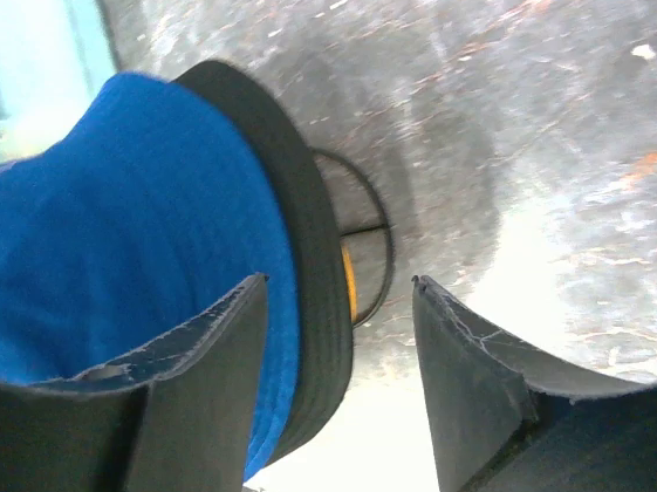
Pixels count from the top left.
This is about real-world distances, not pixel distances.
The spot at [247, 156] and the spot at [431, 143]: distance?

4.7 inches

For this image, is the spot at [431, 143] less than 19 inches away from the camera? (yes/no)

yes

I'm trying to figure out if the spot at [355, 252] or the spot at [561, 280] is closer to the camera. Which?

the spot at [561, 280]

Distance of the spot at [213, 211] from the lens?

8.3 inches

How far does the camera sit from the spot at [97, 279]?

7.5 inches

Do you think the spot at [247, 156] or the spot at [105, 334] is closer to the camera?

the spot at [105, 334]

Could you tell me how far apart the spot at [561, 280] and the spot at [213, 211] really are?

7.3 inches

